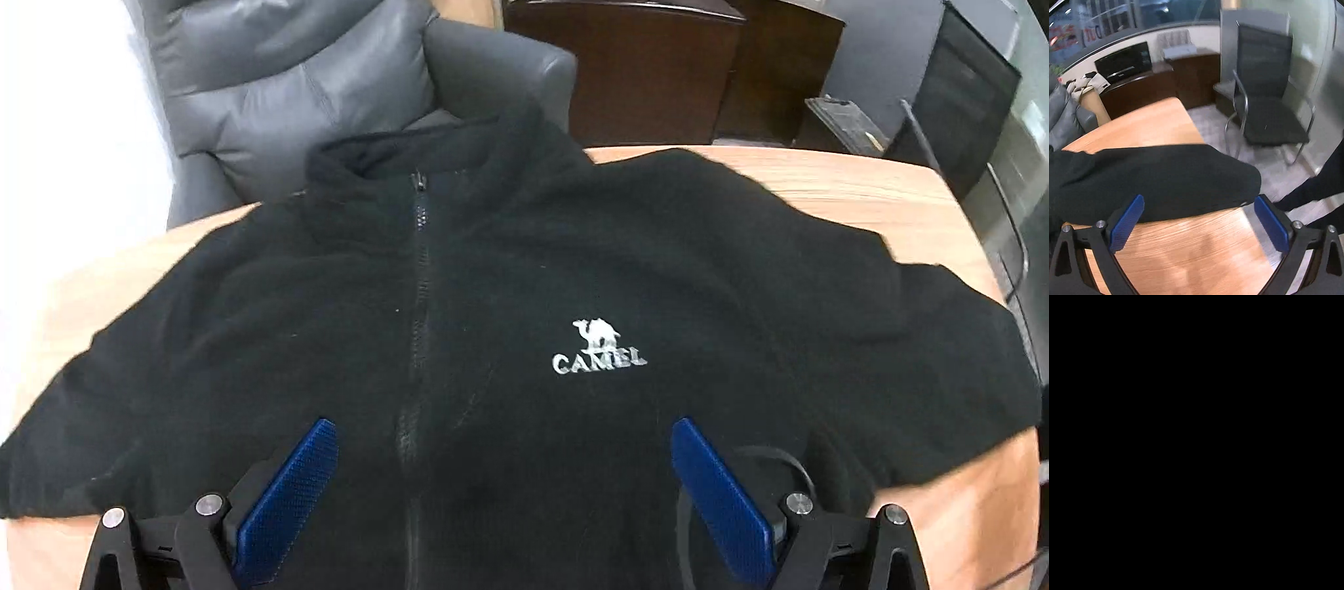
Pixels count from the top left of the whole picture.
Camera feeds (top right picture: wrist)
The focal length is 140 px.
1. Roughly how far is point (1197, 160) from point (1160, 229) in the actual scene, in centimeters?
about 13.9 centimeters
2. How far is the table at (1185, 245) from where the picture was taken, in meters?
about 0.172 meters
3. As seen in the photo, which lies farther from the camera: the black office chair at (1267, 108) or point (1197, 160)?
the black office chair at (1267, 108)
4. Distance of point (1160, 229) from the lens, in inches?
about 7.5 inches
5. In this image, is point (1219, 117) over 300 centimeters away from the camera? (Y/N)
N
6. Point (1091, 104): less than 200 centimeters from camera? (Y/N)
Y
